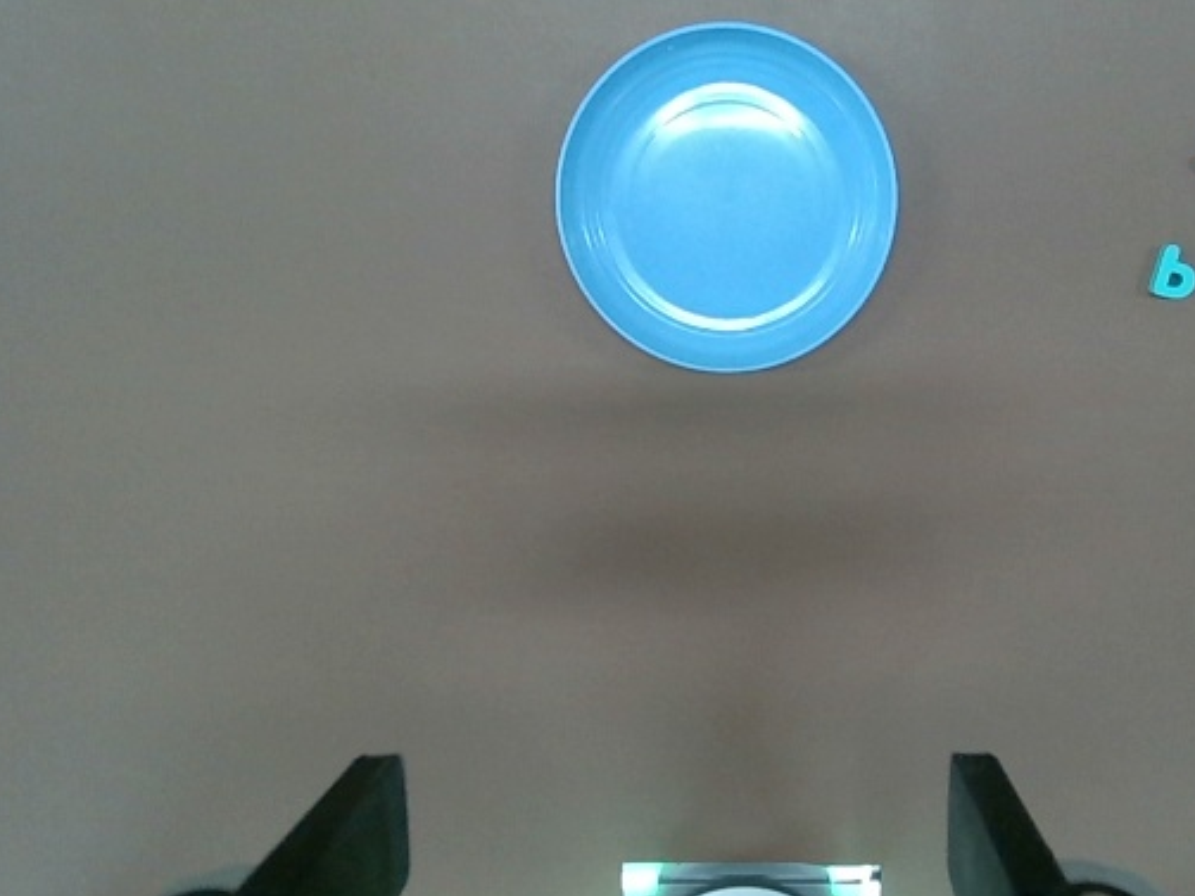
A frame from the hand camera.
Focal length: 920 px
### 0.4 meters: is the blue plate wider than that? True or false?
False

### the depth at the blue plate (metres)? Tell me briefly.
0.544 meters, roughly.

